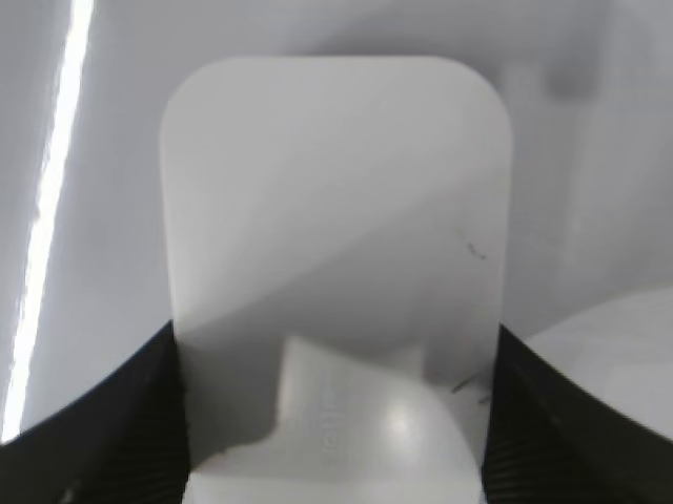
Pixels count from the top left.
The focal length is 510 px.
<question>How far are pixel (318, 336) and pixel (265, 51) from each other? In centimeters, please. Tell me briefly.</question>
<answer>Somewhere around 8 cm.</answer>
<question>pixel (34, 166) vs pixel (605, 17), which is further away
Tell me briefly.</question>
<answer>The more distant is pixel (34, 166).</answer>
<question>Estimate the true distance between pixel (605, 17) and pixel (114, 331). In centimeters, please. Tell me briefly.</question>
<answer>Around 16 cm, point to point.</answer>
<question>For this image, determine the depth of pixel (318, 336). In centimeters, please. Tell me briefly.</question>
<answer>Roughly 10 cm.</answer>
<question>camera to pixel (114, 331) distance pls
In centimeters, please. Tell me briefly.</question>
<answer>About 17 cm from the camera.</answer>
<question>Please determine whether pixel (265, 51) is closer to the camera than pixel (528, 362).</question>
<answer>No</answer>
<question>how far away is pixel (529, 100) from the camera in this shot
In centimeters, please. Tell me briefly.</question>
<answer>13 cm from the camera.</answer>
